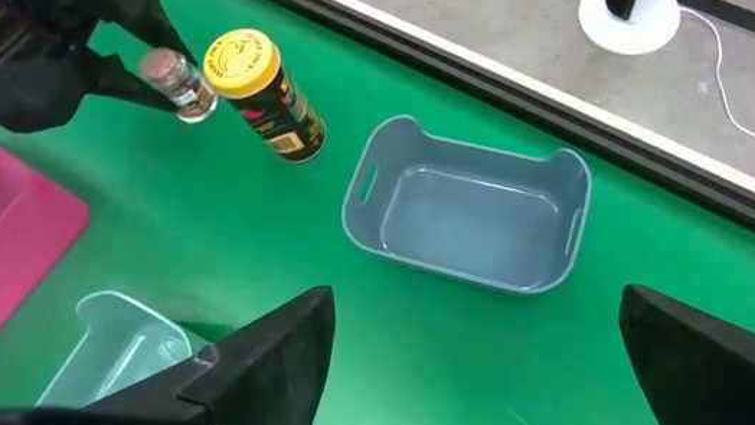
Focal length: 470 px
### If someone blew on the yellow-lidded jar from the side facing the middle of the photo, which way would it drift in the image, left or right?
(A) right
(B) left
(B) left

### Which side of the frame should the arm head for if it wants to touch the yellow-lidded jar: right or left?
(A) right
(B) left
(B) left

